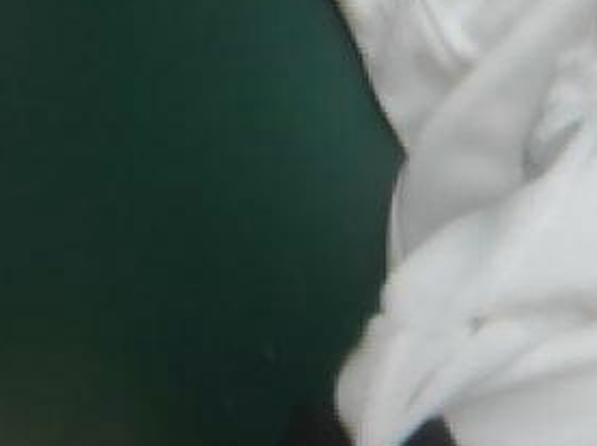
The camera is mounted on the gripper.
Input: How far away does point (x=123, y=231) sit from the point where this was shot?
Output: 22.8cm
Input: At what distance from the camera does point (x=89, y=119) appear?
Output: 23.2cm
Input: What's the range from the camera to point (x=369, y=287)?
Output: 21.6cm
